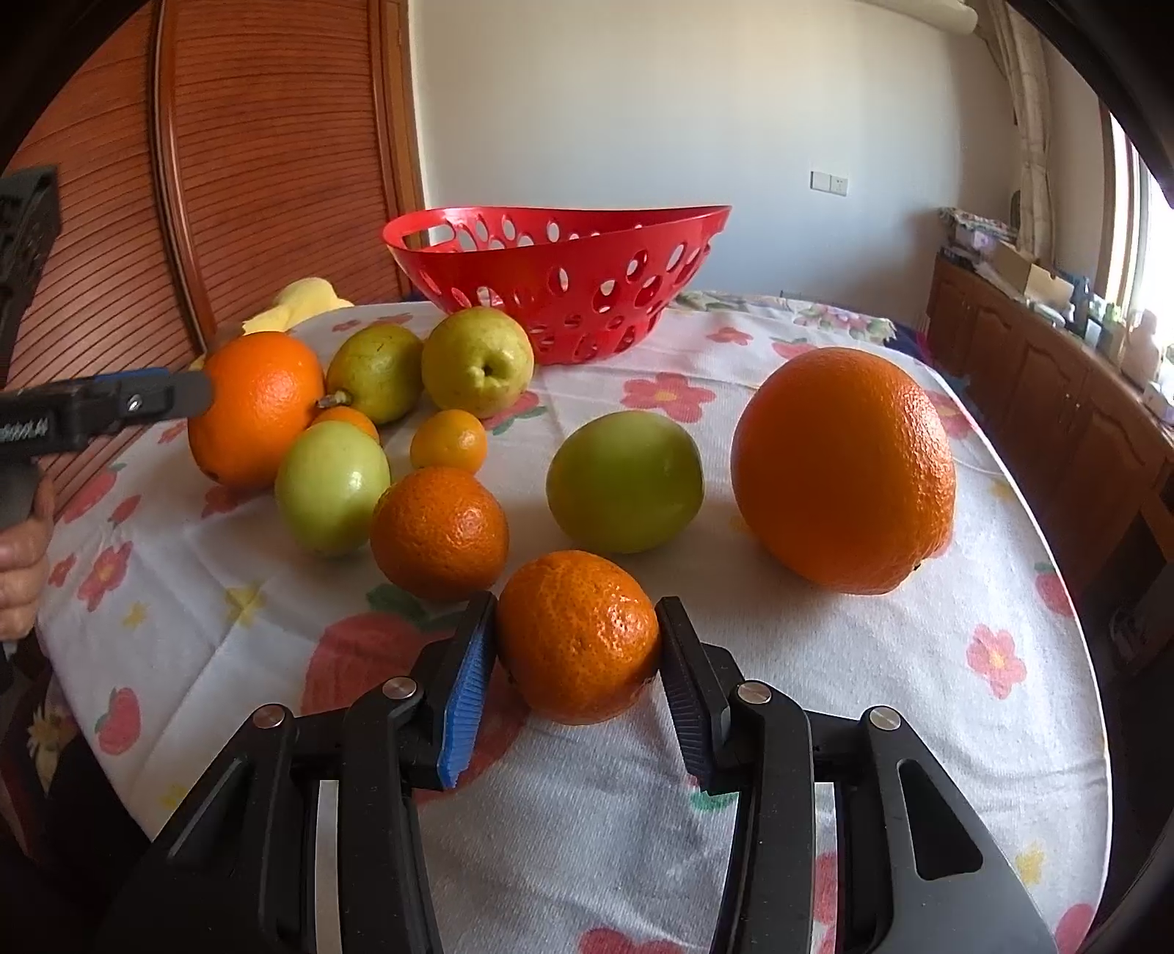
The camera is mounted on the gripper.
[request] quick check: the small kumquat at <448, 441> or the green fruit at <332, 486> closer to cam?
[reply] green fruit
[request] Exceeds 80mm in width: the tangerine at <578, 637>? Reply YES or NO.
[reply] NO
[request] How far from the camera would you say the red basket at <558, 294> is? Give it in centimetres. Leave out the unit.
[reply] 22.3
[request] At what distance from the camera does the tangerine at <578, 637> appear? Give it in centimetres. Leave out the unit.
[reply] 9.3
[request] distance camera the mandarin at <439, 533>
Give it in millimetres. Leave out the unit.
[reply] 126
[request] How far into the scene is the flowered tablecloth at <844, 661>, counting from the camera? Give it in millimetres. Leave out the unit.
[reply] 122
